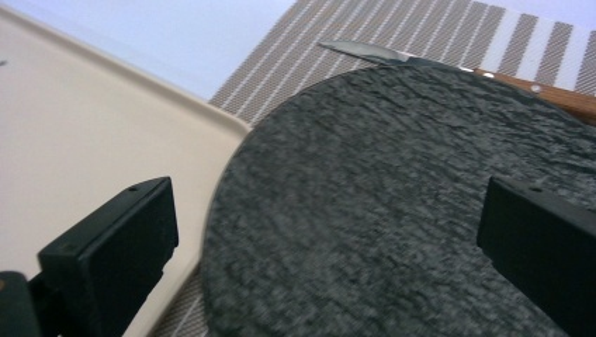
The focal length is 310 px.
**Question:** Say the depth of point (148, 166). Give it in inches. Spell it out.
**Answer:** Eight inches

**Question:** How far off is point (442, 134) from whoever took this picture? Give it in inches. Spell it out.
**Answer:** Seven inches

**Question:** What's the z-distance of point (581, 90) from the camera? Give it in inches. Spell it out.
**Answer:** Eight inches

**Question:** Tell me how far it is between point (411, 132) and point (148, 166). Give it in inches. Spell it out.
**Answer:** Six inches

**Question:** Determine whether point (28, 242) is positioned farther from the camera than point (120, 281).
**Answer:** Yes

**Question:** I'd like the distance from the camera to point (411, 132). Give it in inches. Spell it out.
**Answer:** Seven inches

